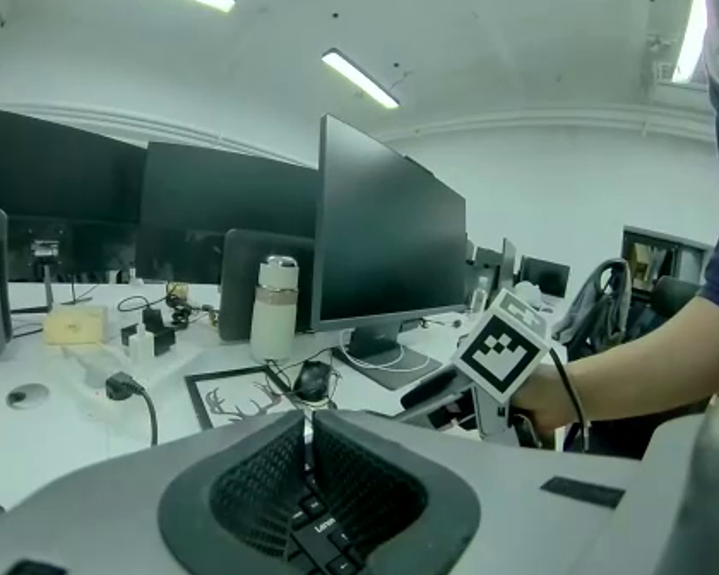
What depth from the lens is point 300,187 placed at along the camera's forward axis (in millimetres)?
699

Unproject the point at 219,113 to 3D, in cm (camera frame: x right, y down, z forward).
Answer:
(-158.9, -213.9, 246.4)

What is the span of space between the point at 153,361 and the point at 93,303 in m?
0.47

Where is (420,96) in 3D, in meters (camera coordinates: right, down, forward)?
(1.016, -2.821, 3.410)

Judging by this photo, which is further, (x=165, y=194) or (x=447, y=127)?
(x=447, y=127)

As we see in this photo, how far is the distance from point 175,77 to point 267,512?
366.6 cm

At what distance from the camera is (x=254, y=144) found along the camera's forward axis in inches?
110.25

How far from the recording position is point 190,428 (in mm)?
244

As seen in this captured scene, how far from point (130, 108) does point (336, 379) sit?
3.27m

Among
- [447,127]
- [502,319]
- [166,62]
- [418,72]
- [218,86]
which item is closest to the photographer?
[502,319]

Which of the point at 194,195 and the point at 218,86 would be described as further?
the point at 218,86

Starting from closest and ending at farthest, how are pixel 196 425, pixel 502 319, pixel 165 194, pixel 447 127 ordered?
pixel 502 319 < pixel 196 425 < pixel 165 194 < pixel 447 127

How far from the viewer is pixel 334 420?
0.09 meters

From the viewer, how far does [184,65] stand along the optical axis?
1976 millimetres

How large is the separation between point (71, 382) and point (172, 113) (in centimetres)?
318.5

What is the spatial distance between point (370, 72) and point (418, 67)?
0.64 m

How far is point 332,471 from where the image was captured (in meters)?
0.08

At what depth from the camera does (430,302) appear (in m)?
0.59

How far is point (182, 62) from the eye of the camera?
194.5cm

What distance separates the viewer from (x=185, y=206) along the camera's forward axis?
538 millimetres

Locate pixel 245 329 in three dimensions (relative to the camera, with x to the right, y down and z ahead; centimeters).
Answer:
(-23.6, 9.0, 50.2)

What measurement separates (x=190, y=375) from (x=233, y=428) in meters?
0.36
